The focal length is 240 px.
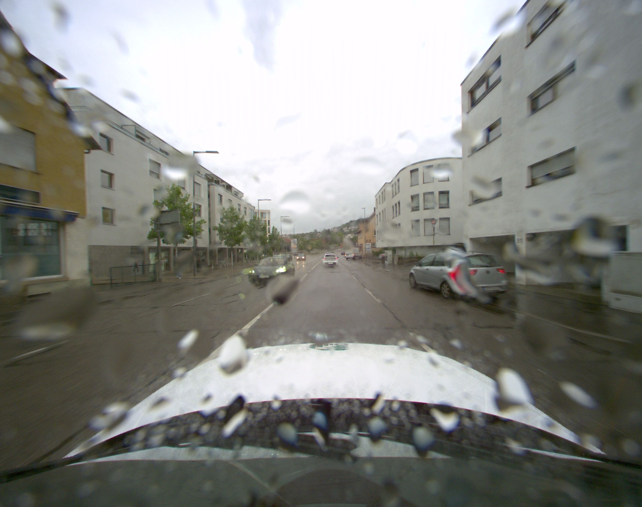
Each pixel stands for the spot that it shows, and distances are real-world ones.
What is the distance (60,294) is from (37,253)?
2.60 metres

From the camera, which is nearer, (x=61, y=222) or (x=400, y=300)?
(x=400, y=300)

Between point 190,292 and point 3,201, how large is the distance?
6.42 meters

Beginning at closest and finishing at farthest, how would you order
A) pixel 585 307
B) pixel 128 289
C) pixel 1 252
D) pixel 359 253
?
pixel 585 307 → pixel 1 252 → pixel 128 289 → pixel 359 253

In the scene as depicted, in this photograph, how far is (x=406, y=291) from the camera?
915cm

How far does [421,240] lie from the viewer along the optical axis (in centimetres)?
2632

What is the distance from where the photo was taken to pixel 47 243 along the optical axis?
10439mm

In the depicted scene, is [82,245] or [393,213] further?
[393,213]

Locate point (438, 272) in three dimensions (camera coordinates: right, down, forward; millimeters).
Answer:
(3926, 693, 8324)

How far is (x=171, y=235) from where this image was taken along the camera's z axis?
70.1 feet

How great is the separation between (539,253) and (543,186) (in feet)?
9.03

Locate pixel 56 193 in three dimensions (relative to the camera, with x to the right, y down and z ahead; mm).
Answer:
(-10665, -2280, 9534)

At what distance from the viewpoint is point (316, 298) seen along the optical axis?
8.00 meters

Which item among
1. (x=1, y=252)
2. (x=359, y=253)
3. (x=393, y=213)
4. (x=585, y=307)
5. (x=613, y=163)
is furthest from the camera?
(x=359, y=253)

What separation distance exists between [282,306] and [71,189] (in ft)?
35.6

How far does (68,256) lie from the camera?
9949mm

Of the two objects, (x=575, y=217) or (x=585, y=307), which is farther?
(x=575, y=217)

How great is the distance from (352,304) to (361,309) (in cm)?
56

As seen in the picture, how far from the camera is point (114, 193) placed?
20.9m

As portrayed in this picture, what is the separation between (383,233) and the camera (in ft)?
123

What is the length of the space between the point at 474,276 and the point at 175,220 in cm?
1600

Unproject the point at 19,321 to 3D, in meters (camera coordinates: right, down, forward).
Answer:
(-8.06, 1.81, 6.33)

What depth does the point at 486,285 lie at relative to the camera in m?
7.04
